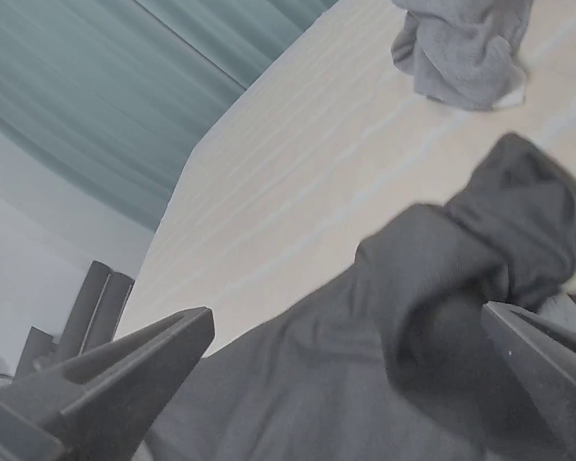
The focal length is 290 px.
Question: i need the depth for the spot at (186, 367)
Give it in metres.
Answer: 0.089m

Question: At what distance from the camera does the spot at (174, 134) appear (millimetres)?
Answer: 1739mm

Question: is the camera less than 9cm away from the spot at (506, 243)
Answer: no

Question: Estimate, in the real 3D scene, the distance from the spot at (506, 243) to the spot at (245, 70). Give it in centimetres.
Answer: 154.0cm

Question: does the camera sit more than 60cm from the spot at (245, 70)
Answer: yes

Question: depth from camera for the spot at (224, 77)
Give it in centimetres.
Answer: 142.0cm

